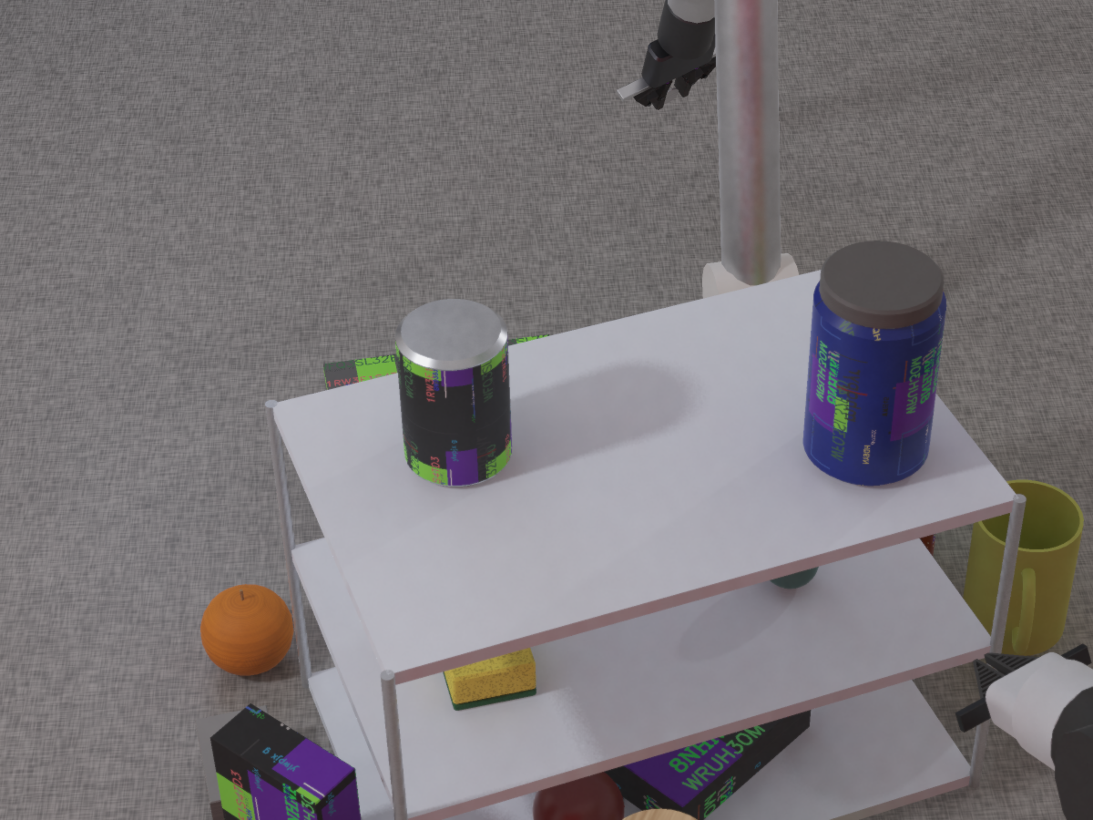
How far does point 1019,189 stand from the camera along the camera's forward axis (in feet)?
7.447

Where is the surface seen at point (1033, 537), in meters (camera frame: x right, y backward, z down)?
(0.393, -1.795, 0.103)

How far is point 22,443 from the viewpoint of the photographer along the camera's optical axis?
6.552 feet

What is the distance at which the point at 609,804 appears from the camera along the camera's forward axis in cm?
158.3

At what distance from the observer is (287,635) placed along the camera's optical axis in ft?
5.750

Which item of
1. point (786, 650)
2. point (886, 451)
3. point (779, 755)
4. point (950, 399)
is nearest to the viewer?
point (886, 451)

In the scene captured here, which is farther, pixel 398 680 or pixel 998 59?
pixel 998 59

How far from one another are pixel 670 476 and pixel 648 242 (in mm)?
732

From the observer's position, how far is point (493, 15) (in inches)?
100.70

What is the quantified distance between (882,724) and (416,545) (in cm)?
44.7

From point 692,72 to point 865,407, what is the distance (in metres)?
0.809

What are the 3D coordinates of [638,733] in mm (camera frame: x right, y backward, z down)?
(63, -1520, 221)

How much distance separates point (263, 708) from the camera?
1.689 metres

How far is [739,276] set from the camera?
195.2 cm

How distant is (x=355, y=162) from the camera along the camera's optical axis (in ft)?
7.648

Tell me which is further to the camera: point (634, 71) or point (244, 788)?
point (634, 71)

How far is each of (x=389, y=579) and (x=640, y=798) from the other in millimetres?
316
